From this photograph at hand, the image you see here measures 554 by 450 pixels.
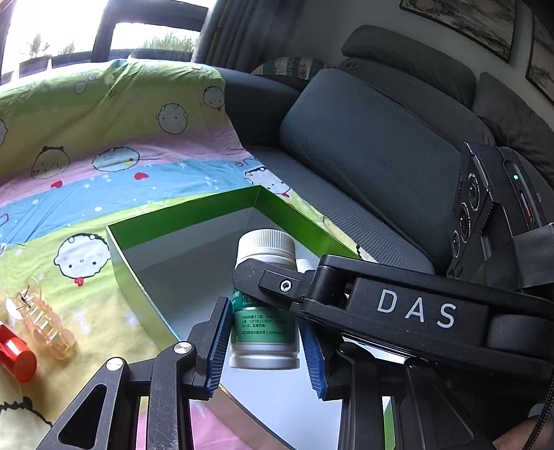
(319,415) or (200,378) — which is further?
(319,415)

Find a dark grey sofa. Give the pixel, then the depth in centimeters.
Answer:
[364,143], 61.8 centimeters

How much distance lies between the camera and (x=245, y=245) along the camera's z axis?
0.452 feet

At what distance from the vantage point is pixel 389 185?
0.592 m

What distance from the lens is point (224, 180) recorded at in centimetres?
43.5

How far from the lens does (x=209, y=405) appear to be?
0.134 meters

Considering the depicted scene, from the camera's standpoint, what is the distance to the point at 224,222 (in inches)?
11.40

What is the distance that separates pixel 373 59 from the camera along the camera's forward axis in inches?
27.56

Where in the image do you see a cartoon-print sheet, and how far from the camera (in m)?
(77, 154), 0.341 m

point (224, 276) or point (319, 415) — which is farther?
point (224, 276)

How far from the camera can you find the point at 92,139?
0.363 m

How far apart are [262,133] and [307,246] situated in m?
0.537

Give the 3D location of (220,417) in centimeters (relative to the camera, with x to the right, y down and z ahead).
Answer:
(-4.2, 14.5, 13.0)

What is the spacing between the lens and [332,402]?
0.554 feet

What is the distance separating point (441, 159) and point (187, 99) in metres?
0.711

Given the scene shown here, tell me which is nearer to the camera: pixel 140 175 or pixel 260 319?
pixel 260 319

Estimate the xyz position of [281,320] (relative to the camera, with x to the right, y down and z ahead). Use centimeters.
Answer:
(0.2, 4.5, 10.4)

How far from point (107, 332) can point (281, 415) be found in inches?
6.71

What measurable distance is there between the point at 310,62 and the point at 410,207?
72.8 cm
